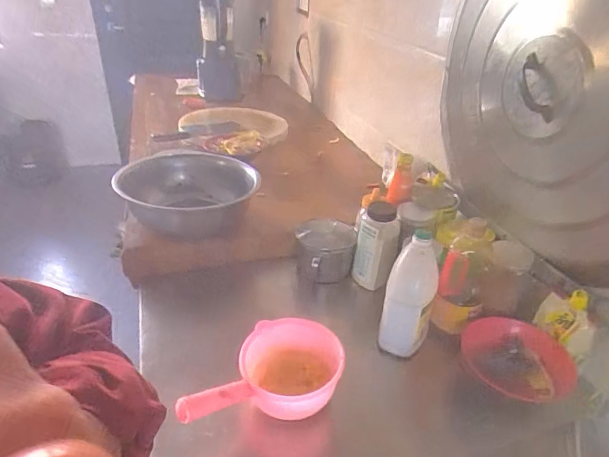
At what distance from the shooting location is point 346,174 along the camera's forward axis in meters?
1.42

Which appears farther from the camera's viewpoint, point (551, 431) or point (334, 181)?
point (334, 181)

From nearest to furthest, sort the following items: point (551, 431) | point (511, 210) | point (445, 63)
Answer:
point (551, 431) < point (511, 210) < point (445, 63)

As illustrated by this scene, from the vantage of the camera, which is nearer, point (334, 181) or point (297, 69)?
point (334, 181)

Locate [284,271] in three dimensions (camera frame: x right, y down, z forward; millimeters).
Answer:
(-49, 108, 1076)

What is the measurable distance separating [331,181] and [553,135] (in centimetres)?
76.3

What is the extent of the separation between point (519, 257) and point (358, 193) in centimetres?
59.9

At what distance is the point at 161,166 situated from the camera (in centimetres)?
118.5

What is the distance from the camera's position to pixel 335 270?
1.01 m

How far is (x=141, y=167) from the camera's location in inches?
46.14

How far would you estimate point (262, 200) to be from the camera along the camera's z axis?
125.9cm

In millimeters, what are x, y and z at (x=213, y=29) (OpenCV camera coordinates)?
(-415, -915, 1993)

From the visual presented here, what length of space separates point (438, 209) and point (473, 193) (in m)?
0.11

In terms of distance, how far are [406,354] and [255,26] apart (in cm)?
238.8

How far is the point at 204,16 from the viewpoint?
2.05m

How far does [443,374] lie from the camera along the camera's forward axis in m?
0.79

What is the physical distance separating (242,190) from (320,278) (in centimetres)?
32.9

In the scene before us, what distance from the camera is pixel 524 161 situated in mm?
816

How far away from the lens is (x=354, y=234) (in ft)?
3.42

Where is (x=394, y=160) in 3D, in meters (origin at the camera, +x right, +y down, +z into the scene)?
(0.268, -0.203, 1.264)

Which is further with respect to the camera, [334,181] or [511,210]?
[334,181]

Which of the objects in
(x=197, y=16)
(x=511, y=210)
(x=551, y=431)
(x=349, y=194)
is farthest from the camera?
(x=197, y=16)

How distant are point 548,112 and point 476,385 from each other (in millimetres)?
501
